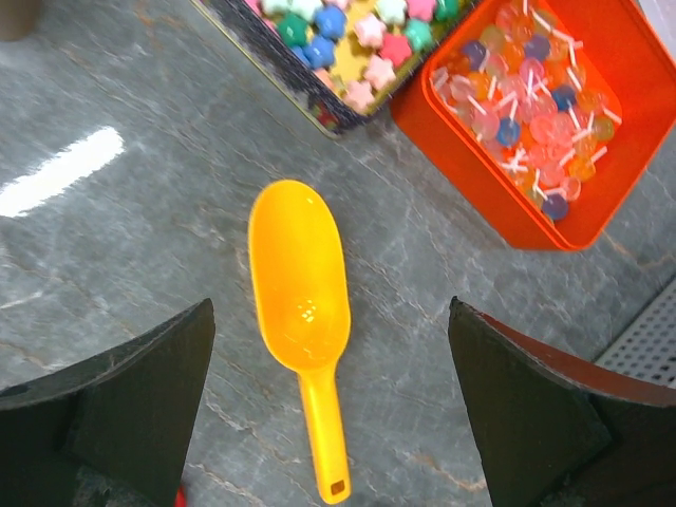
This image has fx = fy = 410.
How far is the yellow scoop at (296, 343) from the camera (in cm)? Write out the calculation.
Physical size ≈ 5.3 cm
Opposite edges: (268, 347), (347, 337)
Size in the image = sqrt((347 - 268)^2 + (347 - 337)^2) = 80 px
Distance from the camera = focal length * physical size / size in the image = 410 * 5.3 / 80 = 27.2 cm
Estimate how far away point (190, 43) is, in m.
0.28
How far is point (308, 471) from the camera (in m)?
0.31
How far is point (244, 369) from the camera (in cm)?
29.4
